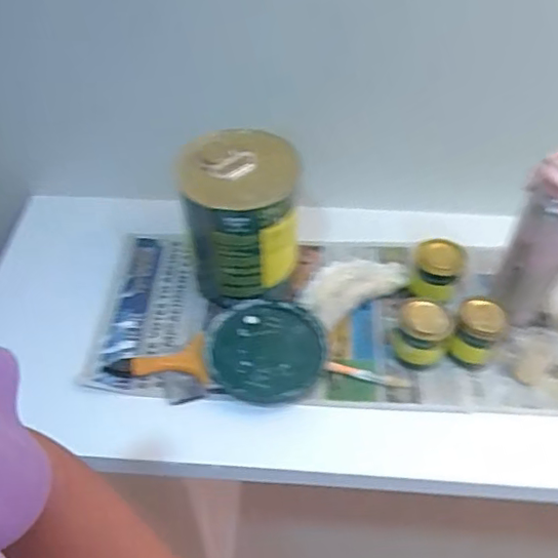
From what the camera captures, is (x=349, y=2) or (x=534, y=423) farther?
(x=534, y=423)

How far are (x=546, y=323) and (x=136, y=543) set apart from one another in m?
0.69

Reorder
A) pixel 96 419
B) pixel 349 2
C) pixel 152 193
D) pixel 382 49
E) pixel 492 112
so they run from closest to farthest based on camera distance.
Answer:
pixel 349 2 → pixel 382 49 → pixel 96 419 → pixel 492 112 → pixel 152 193

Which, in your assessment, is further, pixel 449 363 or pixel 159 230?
pixel 159 230

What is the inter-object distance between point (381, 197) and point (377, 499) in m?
0.76

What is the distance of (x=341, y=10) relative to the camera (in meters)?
0.59

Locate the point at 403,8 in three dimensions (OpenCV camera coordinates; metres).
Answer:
(0.118, -0.253, 0.620)

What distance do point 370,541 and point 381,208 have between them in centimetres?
78.5

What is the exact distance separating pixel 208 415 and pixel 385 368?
24.6 centimetres

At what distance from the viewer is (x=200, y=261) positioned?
0.95 m

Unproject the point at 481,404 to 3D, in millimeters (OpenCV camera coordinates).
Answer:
(265, 165, 793)

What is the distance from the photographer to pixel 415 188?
1.00 metres

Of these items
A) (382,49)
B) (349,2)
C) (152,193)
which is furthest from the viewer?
(152,193)

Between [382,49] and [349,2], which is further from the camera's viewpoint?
[382,49]

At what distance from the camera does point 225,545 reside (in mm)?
1284

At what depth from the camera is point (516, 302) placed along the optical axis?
85.2cm

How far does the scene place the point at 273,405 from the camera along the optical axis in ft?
2.55

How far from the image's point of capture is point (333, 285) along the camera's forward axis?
0.90m

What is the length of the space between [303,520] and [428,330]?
2.519 feet

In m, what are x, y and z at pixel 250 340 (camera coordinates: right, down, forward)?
(-0.039, 0.085, 0.837)

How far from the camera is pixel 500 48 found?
76.2 centimetres

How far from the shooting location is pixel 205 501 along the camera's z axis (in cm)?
129.0

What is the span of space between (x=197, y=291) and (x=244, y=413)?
0.719ft
